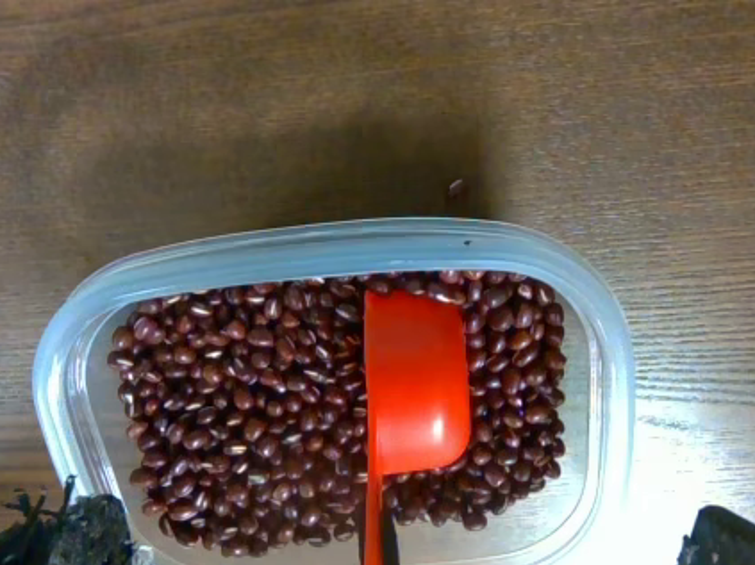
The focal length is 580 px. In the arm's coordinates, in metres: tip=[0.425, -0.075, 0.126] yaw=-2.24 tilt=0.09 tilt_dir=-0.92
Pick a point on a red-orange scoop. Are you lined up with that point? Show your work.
Red-orange scoop: pixel (413, 327)
Spot straight below the gripper: (410, 363)
Offset right in the picture ≈ 0.001 m
Offset up in the picture ≈ 0.008 m
Picture right, in the arm's axes = (cos(yaw), sin(yaw)) = (cos(-2.24), sin(-2.24)) = (-0.620, -0.784)
Picture up, in the arm's axes = (-sin(yaw), cos(yaw)) = (0.784, -0.620)
Move = offset right · picture right + offset up · picture up = 0.001 · (-0.620, -0.784) + 0.008 · (0.784, -0.620) = (0.006, -0.006) m
New position = tip + move = (0.425, -0.075) + (0.006, -0.006) = (0.431, -0.081) m
Length of the move = √(0.006² + (-0.006)²) = 0.008 m
Lined up (within 0.02 m)? 0.008 < 0.02, so yes
